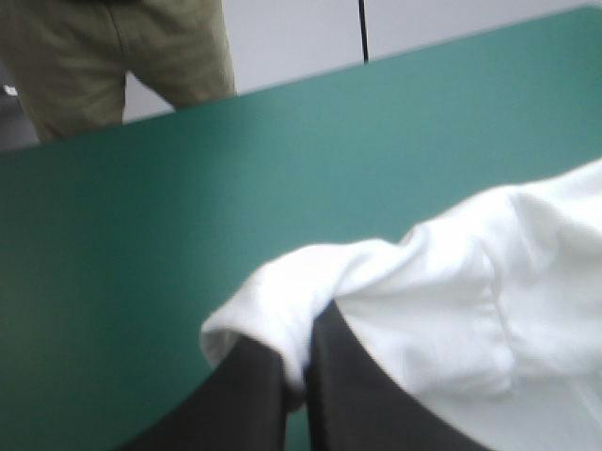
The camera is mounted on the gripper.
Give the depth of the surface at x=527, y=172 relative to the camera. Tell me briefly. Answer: Depth: 58.7 cm.
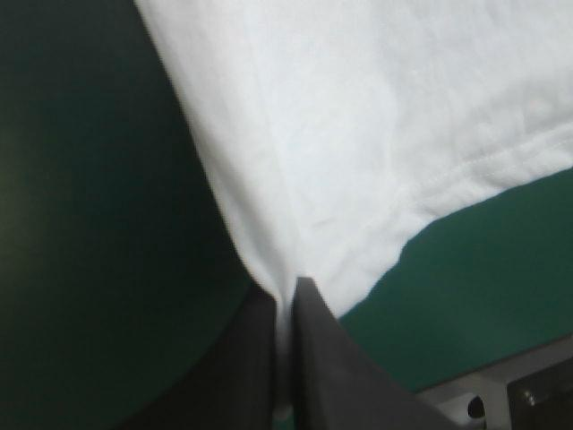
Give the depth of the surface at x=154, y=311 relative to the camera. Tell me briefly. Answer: Depth: 16.1 cm.
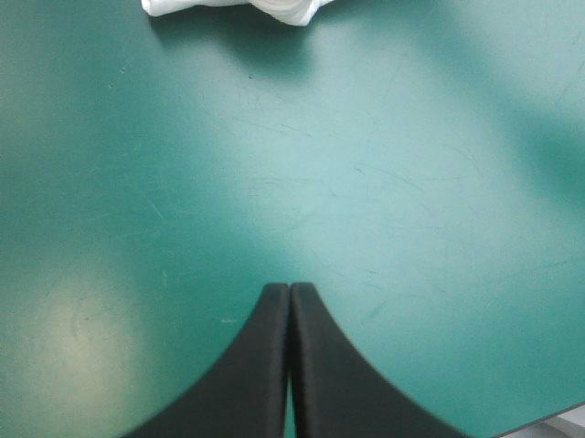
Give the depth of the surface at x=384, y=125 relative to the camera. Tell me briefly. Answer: Depth: 31.5 cm.
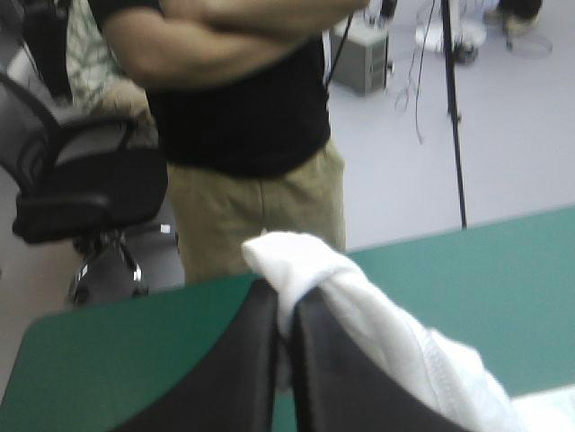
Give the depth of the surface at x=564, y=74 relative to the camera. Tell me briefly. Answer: Depth: 271.7 cm.
